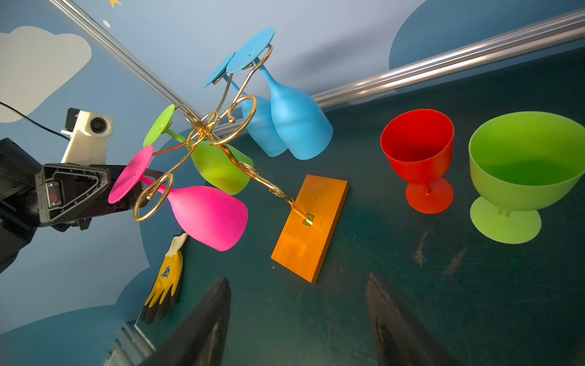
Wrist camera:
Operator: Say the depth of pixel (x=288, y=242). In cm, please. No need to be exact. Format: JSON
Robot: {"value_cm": 48}
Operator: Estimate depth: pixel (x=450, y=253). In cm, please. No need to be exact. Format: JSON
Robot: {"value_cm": 32}
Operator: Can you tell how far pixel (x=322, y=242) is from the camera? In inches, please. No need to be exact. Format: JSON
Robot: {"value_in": 17}
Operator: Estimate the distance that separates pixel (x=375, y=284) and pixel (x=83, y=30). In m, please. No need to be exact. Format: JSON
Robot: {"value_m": 1.03}
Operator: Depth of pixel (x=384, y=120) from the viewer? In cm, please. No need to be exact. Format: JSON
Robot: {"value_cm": 52}
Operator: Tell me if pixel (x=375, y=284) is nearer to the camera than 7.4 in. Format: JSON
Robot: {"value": true}
